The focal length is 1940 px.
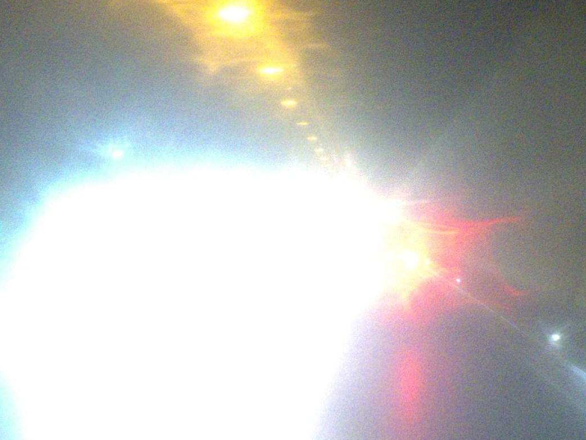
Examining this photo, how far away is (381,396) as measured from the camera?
26.3 metres

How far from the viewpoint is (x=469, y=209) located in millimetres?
26461

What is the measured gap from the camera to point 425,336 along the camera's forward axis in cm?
2640

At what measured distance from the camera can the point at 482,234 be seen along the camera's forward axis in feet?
85.8

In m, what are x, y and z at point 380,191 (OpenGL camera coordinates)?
(1.19, 0.39, -26.39)

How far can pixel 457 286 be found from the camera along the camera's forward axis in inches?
1037

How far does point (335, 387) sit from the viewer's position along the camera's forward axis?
26403 mm

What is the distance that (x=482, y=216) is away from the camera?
2640 centimetres

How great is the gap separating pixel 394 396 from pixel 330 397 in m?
0.89

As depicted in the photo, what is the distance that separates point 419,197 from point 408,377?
244 centimetres

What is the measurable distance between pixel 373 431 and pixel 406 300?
1830mm

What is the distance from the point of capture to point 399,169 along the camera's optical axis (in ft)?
86.9

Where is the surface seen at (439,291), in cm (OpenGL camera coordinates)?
(200, -97, -2637)

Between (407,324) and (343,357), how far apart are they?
97cm

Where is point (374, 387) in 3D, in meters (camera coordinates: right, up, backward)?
(1.11, -2.27, -26.45)

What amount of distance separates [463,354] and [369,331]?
52.2 inches

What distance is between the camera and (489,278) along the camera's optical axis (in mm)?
26282

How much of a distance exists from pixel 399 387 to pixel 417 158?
3.11 metres
